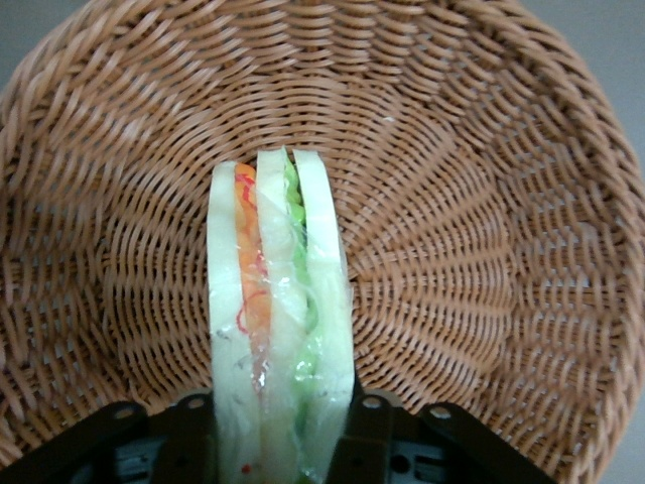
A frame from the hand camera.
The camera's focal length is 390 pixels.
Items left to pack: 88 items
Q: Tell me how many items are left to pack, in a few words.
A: 88 items
Q: Any idea how far the basket seen at <484, 201> is from the sandwich seen at <279, 334>?
A: roughly 5.4 inches
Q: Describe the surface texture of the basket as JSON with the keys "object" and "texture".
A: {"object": "basket", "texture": "woven"}
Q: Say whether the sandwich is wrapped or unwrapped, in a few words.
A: wrapped
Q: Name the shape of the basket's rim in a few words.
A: round
Q: depth from camera for the point at <297, 44>
A: roughly 7.2 inches
